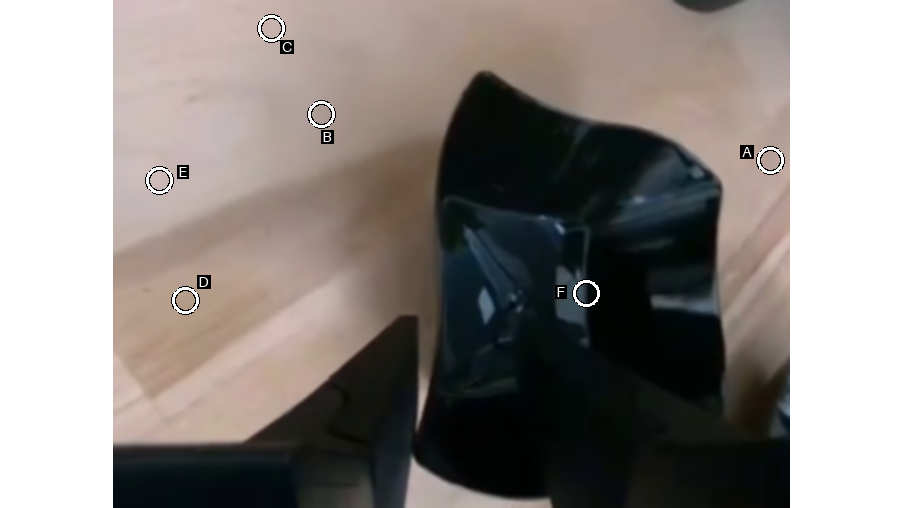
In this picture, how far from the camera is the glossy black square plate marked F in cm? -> 11.4 centimeters
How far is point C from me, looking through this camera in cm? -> 12.4 centimeters
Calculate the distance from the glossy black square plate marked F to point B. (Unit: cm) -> 8.0 centimeters
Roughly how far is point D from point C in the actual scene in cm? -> 7.1 centimeters
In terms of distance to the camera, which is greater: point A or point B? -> point A
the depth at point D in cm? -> 10.7 centimeters
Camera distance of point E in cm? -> 10.7 centimeters
